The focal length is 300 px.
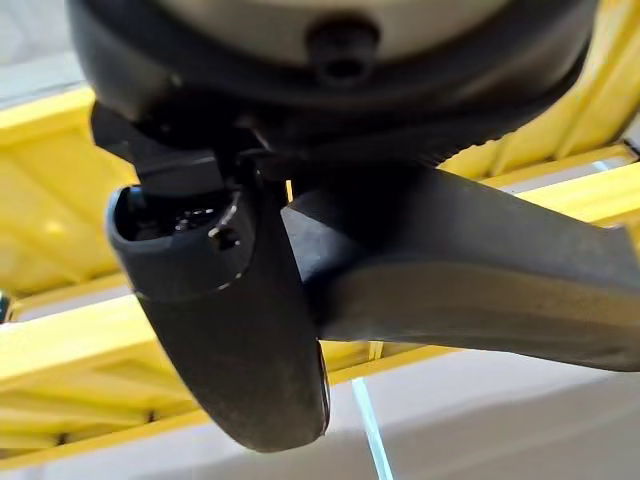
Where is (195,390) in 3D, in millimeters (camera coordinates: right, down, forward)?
(-32, 37, 79)

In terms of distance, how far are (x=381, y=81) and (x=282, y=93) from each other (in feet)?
0.053

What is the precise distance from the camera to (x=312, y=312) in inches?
3.48

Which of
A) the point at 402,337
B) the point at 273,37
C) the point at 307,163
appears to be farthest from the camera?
the point at 402,337

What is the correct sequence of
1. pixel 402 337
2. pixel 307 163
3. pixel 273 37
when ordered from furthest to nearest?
1. pixel 402 337
2. pixel 307 163
3. pixel 273 37

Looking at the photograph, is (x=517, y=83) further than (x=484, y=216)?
No

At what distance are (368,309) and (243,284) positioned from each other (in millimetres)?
42

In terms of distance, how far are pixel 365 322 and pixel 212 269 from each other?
0.167 ft

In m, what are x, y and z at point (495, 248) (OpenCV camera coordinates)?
(0.051, -0.001, 0.088)

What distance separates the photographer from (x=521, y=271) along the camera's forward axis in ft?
0.289

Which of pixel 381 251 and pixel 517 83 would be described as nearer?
pixel 517 83

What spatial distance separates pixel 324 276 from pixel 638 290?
10.3 centimetres

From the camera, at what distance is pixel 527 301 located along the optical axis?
9.4 cm

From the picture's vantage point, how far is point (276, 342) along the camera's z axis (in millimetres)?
74

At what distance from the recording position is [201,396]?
8.0cm

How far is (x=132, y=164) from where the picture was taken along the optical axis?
0.206ft

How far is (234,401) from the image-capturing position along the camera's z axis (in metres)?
0.082

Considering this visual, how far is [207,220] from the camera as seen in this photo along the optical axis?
0.061m

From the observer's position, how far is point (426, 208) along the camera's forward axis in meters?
0.089

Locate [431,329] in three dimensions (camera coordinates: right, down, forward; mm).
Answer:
(36, 25, 96)

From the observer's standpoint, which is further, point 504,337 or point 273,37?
point 504,337

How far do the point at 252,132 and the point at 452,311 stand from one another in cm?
7.6

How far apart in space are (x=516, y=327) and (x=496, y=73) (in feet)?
0.267
